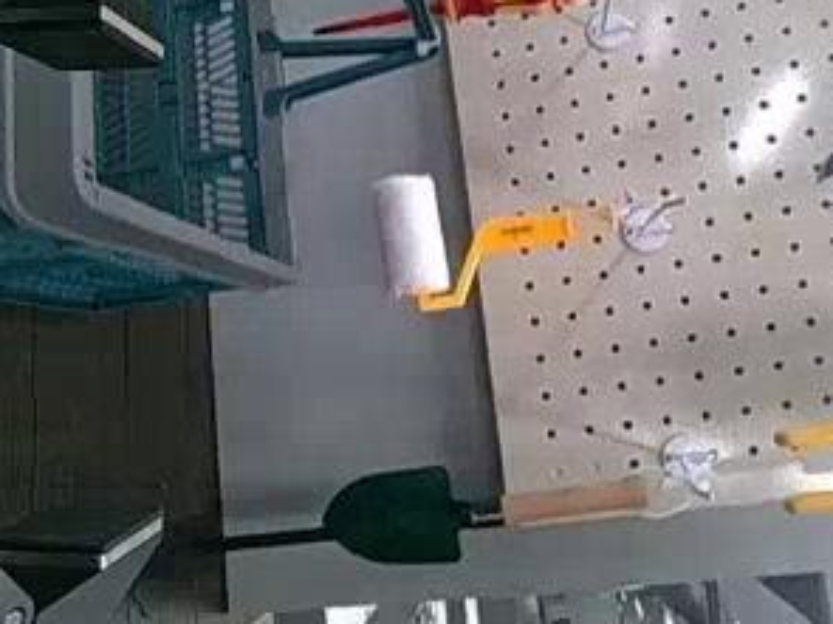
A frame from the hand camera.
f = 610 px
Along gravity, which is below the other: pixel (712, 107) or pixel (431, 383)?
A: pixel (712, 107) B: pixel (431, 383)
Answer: B: pixel (431, 383)
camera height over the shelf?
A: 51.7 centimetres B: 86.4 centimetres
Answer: A: 51.7 centimetres
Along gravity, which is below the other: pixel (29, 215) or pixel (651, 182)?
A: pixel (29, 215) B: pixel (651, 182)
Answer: B: pixel (651, 182)
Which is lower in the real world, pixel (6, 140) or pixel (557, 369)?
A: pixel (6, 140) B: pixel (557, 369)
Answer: B: pixel (557, 369)
